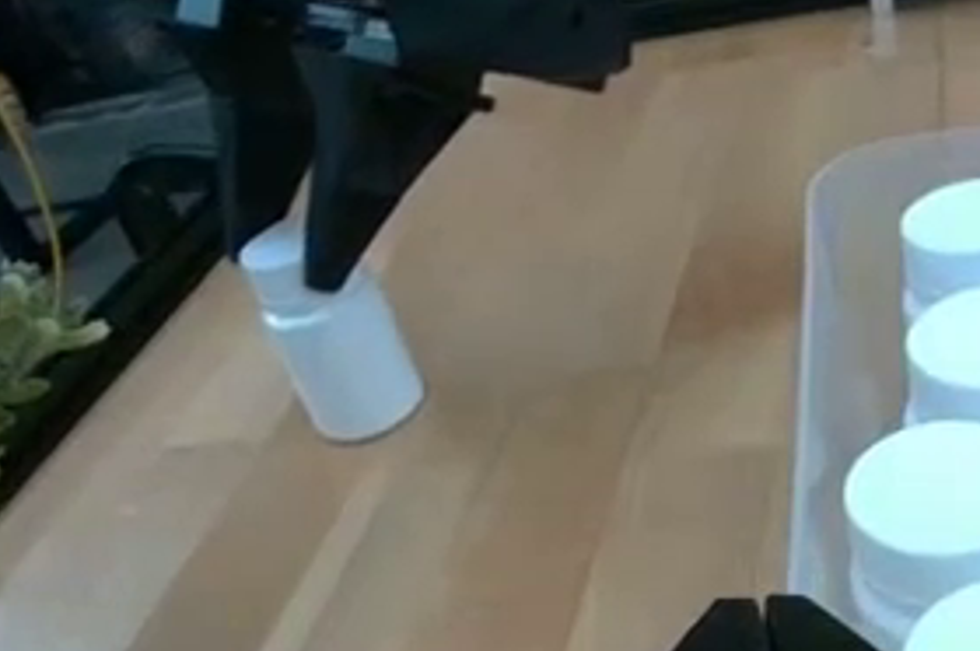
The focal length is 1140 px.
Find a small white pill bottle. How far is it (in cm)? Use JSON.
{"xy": [334, 334], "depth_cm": 36.5}
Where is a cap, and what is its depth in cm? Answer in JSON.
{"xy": [950, 481], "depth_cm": 20.7}
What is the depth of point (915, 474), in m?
0.210
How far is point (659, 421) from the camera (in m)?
0.365
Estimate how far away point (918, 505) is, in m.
0.204
